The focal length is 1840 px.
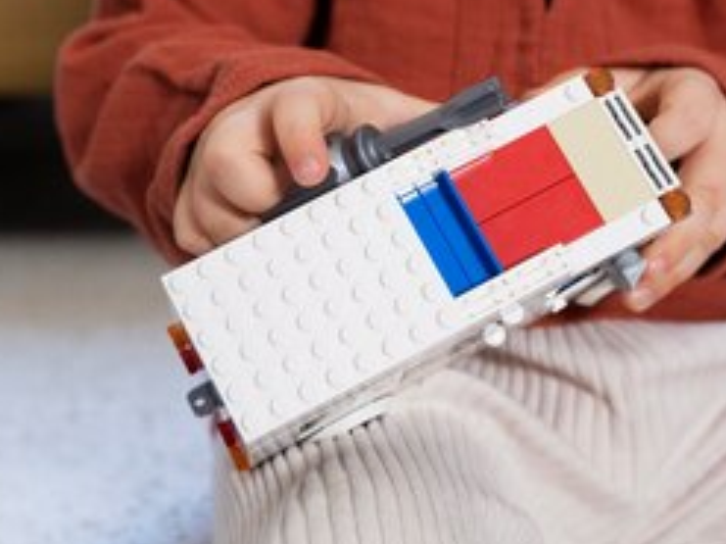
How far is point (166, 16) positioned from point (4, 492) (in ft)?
0.83

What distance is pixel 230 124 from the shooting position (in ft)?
2.00

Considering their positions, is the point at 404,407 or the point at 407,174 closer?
the point at 407,174

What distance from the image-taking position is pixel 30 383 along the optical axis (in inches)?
42.7

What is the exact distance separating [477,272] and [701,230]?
4.7 inches

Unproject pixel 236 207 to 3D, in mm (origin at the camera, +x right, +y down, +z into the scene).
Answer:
(-41, -21, 598)

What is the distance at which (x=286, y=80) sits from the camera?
25.1 inches

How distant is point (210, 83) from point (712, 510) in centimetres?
25

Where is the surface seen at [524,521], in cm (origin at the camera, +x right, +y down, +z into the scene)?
(6, 9, 65)

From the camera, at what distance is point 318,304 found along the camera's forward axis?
1.77ft

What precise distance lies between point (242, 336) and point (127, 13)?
0.90ft

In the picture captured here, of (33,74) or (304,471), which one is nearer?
(304,471)

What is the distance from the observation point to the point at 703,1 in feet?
2.55

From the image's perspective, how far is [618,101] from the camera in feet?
1.85

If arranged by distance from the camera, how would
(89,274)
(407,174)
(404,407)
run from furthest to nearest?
(89,274) > (404,407) > (407,174)

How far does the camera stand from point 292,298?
21.3 inches

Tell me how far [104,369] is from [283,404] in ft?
2.00

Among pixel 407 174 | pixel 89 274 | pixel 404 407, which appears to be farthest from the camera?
pixel 89 274

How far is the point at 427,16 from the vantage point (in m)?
0.76

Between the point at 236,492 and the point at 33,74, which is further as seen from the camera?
the point at 33,74

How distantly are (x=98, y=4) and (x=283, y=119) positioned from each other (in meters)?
0.24

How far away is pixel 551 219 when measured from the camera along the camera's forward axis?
545mm

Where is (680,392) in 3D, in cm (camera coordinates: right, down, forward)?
(12, 5, 72)
